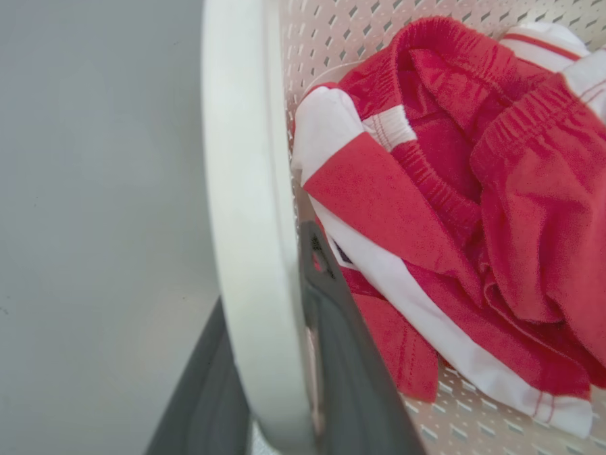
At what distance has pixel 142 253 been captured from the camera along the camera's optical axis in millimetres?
189

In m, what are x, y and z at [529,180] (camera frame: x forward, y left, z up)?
(0.121, -0.080, 0.017)

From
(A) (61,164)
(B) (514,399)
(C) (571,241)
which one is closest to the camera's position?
(C) (571,241)

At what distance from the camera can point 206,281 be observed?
0.640ft

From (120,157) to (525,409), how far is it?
0.24 meters

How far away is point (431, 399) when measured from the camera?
154 millimetres

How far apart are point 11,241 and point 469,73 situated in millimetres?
258

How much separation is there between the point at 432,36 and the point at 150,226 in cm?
18.0

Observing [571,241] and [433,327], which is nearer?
[571,241]

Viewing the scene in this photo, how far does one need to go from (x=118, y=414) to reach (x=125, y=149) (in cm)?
15.8

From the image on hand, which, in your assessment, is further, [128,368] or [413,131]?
[128,368]

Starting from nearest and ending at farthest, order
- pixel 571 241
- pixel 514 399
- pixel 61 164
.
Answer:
pixel 571 241 < pixel 514 399 < pixel 61 164

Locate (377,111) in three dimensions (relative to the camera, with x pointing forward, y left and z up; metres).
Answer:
(0.164, -0.036, 0.057)

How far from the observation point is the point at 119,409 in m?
0.19

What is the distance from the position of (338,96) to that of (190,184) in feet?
0.32

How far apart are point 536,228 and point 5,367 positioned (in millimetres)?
276

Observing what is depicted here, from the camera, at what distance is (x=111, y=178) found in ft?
0.61

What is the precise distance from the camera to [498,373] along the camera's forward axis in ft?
0.50

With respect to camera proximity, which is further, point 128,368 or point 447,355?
point 128,368

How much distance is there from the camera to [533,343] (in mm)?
152

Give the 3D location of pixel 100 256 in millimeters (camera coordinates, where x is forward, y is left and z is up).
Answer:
(185, 119, -17)

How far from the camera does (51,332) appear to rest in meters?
0.18

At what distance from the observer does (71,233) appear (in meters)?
0.18
